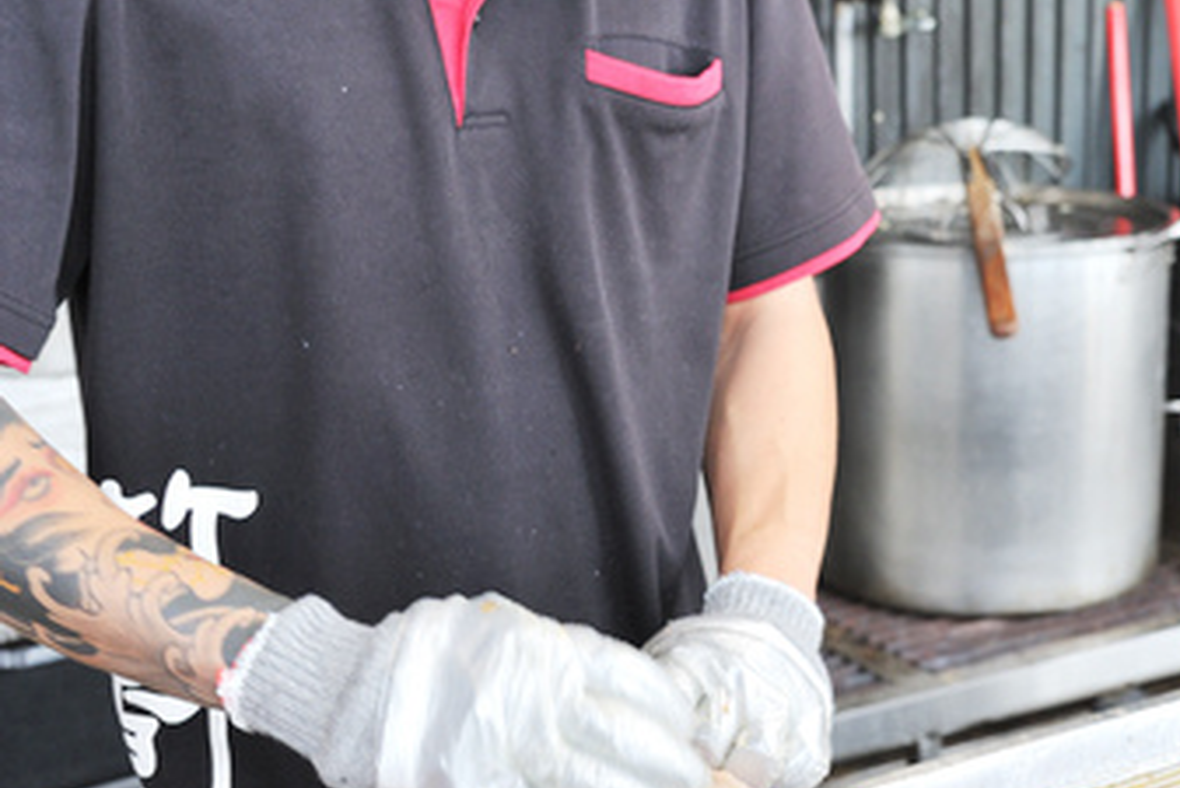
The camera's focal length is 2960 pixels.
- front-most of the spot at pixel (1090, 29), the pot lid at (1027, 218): the pot lid at (1027, 218)
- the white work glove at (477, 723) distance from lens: 1.22 meters
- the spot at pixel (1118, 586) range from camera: 2.56 meters
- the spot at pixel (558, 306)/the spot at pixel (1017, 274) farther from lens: the spot at pixel (1017, 274)
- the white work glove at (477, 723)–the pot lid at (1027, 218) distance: 1.44 meters
